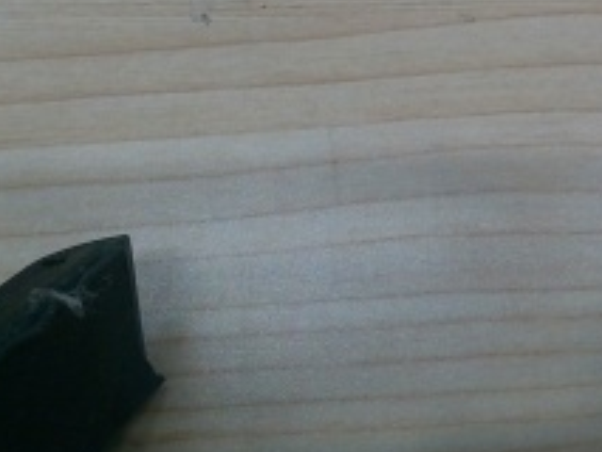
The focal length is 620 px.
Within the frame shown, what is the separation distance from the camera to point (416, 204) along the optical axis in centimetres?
11.0

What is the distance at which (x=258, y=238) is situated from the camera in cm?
11.1

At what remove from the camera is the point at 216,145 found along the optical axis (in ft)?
0.396

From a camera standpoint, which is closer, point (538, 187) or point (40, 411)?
point (40, 411)

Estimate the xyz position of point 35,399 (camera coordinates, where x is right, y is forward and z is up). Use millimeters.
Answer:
(-28, 68, -18)

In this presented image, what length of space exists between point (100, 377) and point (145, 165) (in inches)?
2.02

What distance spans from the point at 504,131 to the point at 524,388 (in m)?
0.049

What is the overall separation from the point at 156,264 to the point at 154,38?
0.052 meters

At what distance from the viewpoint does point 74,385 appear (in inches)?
2.94

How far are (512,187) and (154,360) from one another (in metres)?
0.069

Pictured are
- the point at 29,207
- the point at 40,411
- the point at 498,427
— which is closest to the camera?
the point at 40,411

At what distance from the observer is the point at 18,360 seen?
0.066m

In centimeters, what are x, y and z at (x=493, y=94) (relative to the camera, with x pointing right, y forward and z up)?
(3.8, 11.8, 2.6)

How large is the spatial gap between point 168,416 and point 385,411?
34 mm

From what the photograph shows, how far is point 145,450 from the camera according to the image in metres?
0.097

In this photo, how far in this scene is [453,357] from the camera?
97mm

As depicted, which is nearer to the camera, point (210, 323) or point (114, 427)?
point (114, 427)

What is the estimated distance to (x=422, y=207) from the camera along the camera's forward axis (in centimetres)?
10.9

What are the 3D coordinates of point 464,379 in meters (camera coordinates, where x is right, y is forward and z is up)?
(0.026, 0.095, -0.025)

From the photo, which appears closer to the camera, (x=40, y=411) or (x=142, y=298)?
(x=40, y=411)

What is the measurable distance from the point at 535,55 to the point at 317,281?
0.065m

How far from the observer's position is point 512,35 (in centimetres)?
12.4

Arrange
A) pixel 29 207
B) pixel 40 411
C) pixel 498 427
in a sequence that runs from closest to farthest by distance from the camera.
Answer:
pixel 40 411 → pixel 498 427 → pixel 29 207
